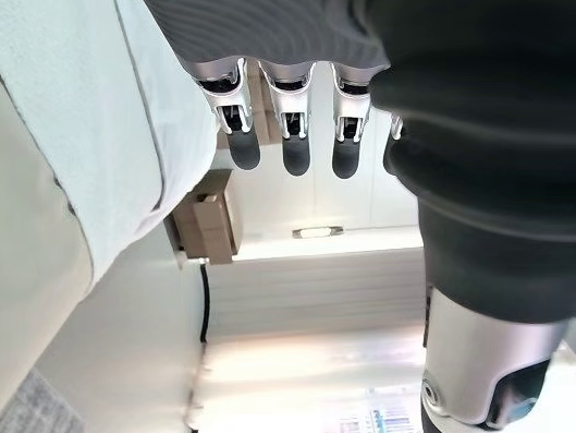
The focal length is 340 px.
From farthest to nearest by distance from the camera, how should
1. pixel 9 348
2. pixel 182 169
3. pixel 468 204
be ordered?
pixel 182 169, pixel 9 348, pixel 468 204

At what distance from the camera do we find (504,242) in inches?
2.79

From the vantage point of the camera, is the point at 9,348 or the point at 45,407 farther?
the point at 45,407

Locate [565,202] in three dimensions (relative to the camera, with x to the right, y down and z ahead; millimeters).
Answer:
(52, -3, 60)

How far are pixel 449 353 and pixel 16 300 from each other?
48.5 centimetres

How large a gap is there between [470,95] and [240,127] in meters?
0.122

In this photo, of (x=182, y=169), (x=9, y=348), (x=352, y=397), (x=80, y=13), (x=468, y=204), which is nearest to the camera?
(x=468, y=204)

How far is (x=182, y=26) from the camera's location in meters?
0.098

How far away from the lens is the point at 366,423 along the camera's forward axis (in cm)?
186.5

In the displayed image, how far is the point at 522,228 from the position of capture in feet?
0.211

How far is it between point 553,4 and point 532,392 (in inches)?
3.71

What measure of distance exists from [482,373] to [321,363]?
2.288 metres

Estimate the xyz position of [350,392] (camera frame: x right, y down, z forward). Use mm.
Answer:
(384, 1087, 2011)

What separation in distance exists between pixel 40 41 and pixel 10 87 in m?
0.094

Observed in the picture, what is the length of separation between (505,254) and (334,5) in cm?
6.4

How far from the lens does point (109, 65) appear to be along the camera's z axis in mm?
645

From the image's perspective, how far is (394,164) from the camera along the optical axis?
8.3cm

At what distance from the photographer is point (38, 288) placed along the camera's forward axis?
447 millimetres

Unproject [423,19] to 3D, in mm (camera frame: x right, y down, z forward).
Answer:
(24, -35, 61)

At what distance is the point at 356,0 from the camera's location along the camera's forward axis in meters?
0.070

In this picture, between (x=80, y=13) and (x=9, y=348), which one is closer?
(x=9, y=348)

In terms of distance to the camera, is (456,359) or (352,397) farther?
(352,397)

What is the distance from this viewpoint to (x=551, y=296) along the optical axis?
0.236 ft
